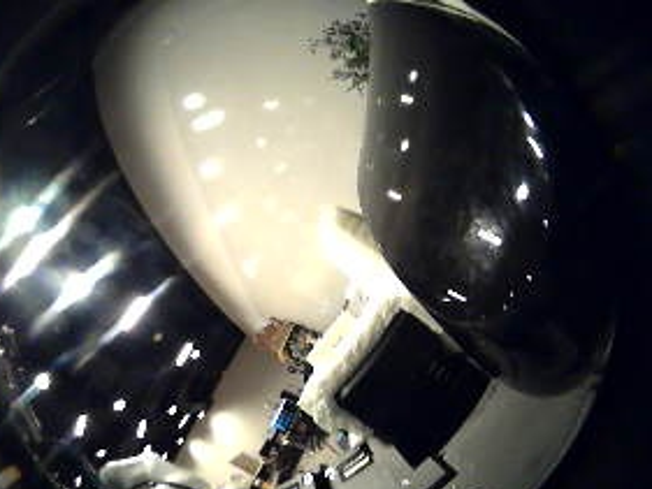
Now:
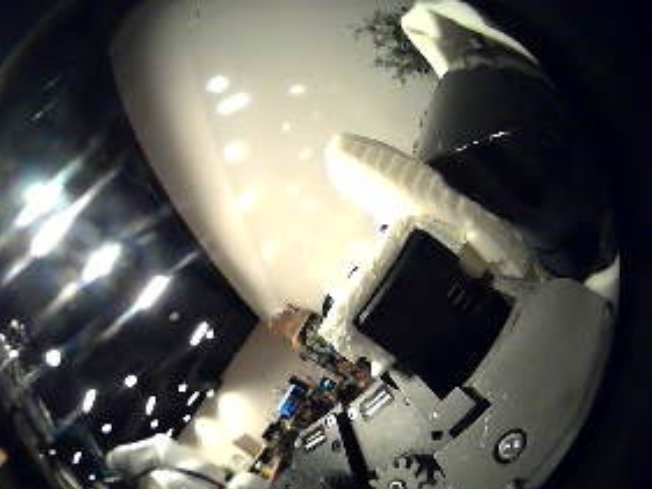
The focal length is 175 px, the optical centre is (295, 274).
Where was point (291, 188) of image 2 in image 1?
[266, 204]
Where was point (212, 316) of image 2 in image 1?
[196, 335]
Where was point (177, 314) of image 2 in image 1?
[161, 334]
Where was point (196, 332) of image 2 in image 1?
[181, 352]
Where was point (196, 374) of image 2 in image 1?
[185, 394]
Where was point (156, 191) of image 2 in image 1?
[135, 210]
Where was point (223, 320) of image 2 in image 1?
[208, 339]
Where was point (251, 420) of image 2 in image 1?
[246, 438]
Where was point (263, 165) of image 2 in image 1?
[238, 182]
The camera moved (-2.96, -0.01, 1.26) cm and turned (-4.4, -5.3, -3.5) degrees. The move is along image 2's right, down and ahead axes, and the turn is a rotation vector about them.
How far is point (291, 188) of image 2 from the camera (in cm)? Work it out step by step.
In image 1: (266, 204)
Lens distortion: small
Corrected for the turn = (266, 204) rotated by (4.4, 5.3, 3.5) degrees = (287, 187)
Parallax in x = 287 - 291 = -4 px, too small to triangulate
Depth ~ 100.6 cm
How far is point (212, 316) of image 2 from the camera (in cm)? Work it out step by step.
In image 1: (196, 335)
Lens distortion: too large to triangulate
Depth ~ 453.0 cm
